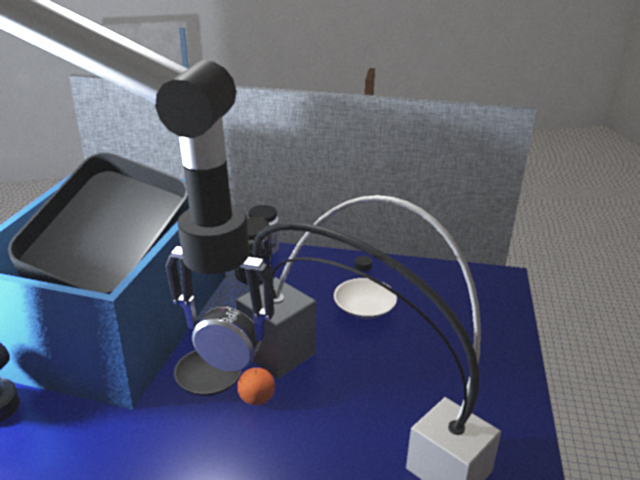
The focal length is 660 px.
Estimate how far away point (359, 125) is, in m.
1.696
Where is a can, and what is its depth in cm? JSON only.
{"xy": [226, 339], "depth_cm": 83.1}
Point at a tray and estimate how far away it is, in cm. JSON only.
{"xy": [99, 224], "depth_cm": 119.5}
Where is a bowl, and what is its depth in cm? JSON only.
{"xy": [364, 298], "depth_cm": 134.2}
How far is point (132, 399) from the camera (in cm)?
107.0
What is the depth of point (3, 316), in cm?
104.5
